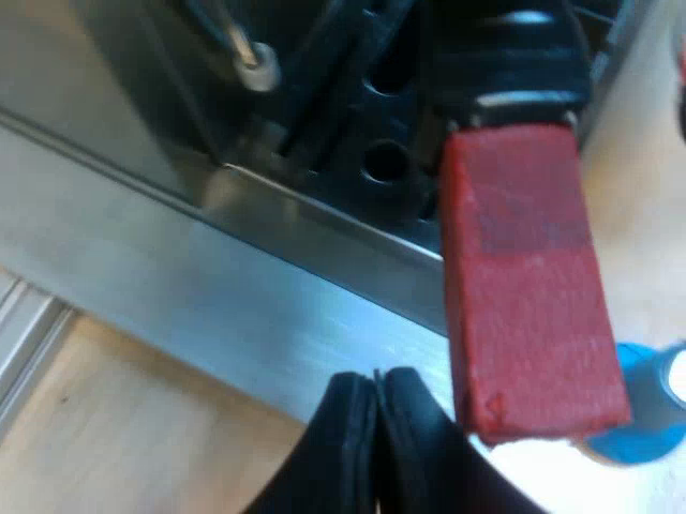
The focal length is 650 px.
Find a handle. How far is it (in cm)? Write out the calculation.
Position in the image: (525, 278)
Edge pixels: (445, 292), (599, 274)
Apparent span = sqrt((599 - 445)**2 + (292 - 274)**2) = 155 px
Physical span ~ 2.1 cm
Depth = focal length * physical span / apparent span = 650 * 2.1 / 155 = 8.8 cm
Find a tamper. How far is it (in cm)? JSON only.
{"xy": [640, 431], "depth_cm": 25.1}
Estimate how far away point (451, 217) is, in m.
0.093
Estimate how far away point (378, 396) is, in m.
0.103
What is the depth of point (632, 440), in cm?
25.4
